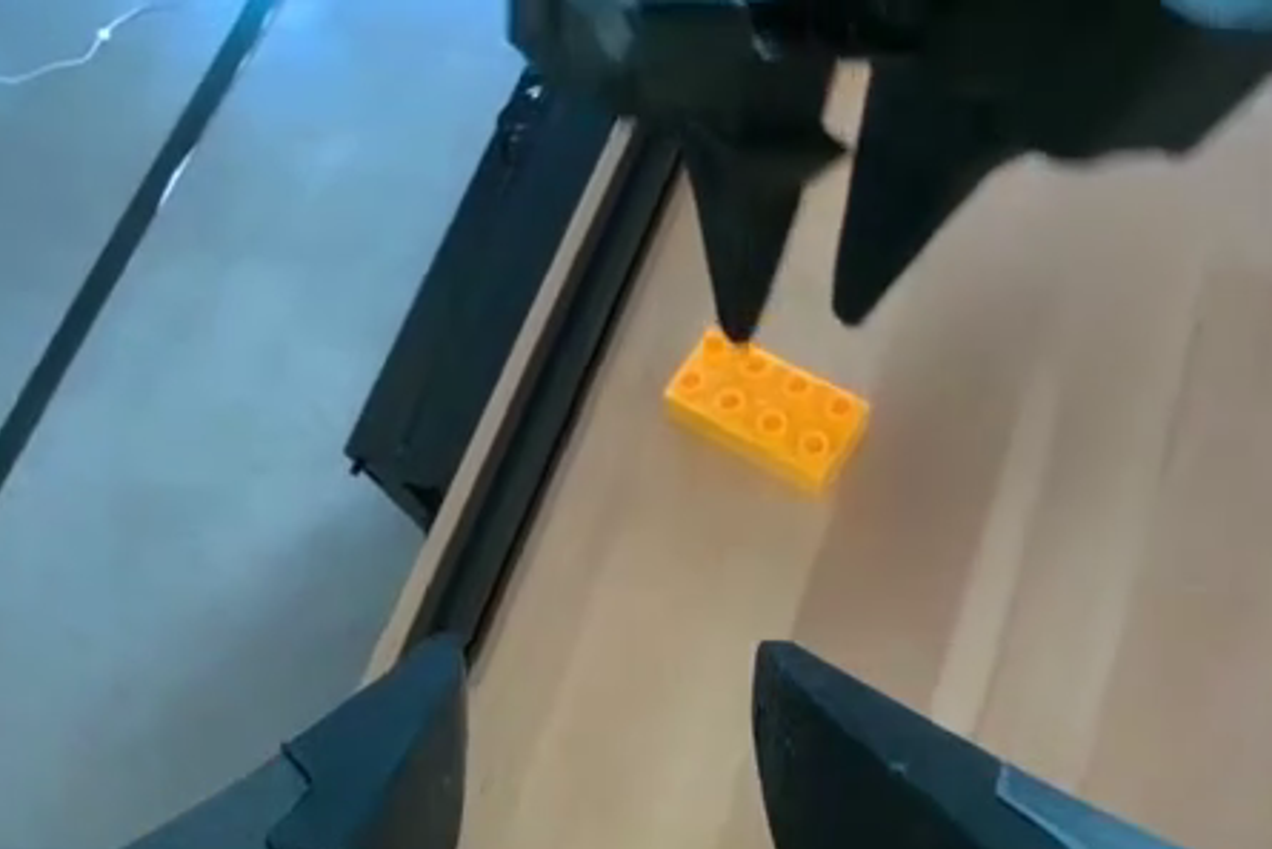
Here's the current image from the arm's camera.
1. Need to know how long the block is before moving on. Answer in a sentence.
End to end, the block spans about 6.8 centimetres.
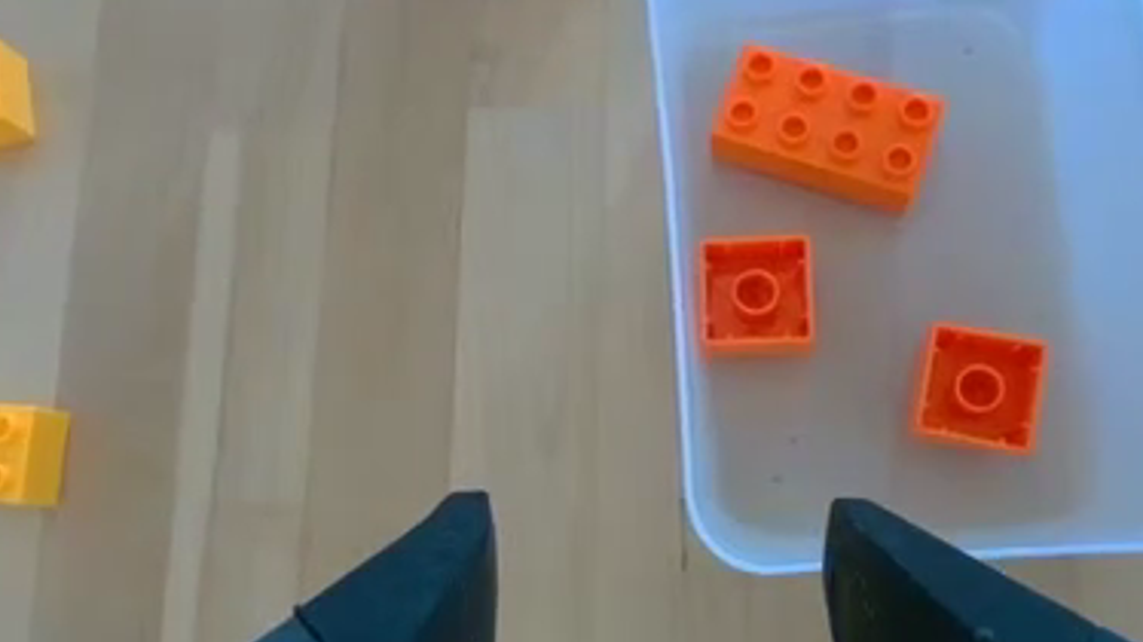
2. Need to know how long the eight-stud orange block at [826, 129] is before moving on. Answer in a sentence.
End to end, the eight-stud orange block at [826, 129] spans about 6.4 centimetres.
